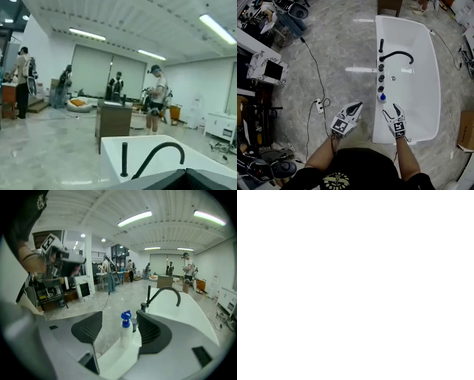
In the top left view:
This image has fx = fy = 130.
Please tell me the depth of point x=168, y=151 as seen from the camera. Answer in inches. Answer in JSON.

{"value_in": 38.2}

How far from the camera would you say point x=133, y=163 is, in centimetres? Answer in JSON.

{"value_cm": 79.0}

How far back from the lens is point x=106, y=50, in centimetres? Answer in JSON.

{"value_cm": 575.9}

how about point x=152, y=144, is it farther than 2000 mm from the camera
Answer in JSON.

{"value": false}

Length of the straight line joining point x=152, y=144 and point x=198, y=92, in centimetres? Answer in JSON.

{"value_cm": 373.2}

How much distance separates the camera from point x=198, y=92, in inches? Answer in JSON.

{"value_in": 152.0}

